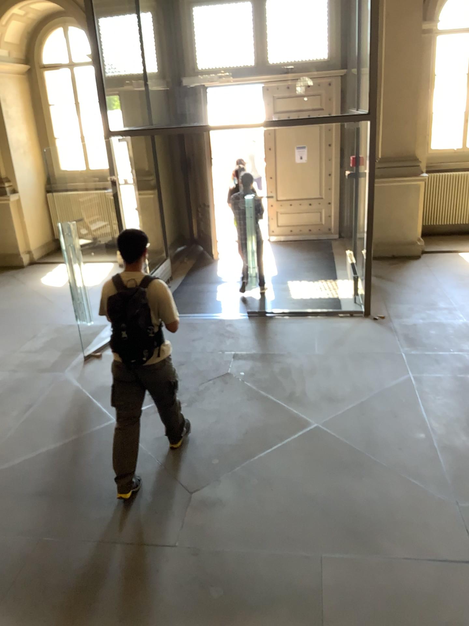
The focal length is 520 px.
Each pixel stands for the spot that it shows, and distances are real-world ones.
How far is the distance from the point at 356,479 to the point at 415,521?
1.67 ft

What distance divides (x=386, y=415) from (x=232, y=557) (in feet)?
6.24

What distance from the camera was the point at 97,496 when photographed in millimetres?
3717

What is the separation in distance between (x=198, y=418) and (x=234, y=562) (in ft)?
5.44

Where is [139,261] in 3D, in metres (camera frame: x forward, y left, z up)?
(3.51, 0.63, 0.30)

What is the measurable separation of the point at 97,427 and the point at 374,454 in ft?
7.65

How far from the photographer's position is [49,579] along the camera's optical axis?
3076 millimetres

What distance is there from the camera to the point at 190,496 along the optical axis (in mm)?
3662

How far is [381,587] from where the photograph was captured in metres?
2.88

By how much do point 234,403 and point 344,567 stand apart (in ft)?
6.61

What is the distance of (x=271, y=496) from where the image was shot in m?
3.61

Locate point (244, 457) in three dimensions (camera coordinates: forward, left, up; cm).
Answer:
(405, -8, -117)

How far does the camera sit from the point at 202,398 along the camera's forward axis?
4.98 meters

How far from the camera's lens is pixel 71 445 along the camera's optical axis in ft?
14.2

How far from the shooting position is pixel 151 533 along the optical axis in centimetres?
336

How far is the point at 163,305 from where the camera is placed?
3.49 metres

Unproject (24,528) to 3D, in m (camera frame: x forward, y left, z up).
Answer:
(3.47, 1.39, -1.47)
